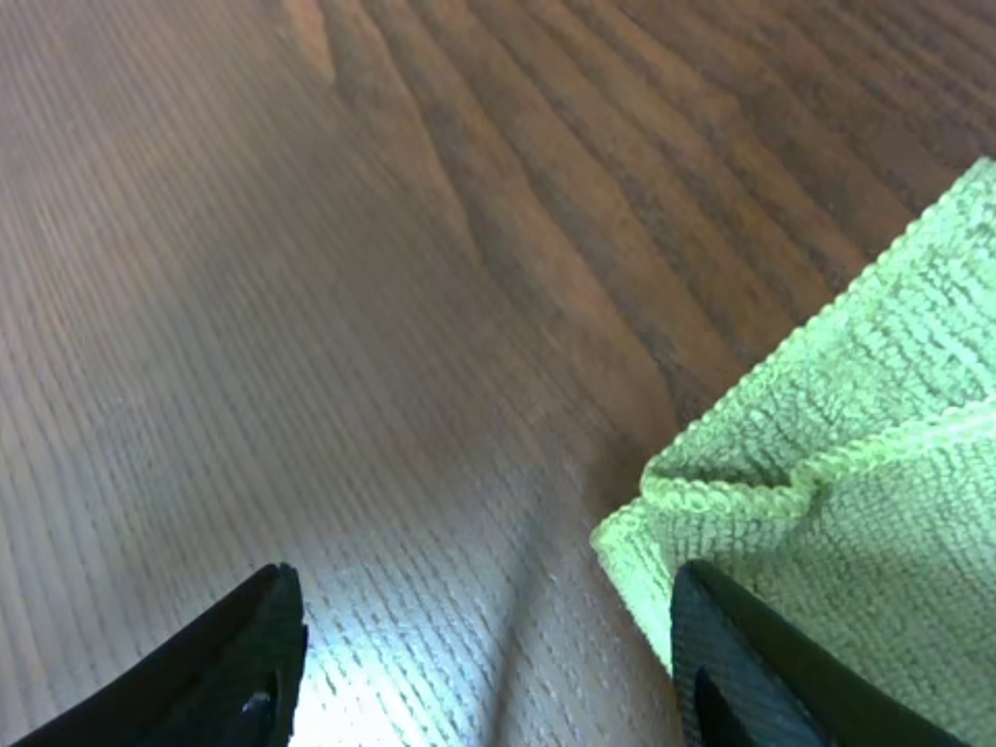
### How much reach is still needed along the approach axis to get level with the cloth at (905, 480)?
1.3cm

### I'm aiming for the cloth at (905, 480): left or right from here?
Right

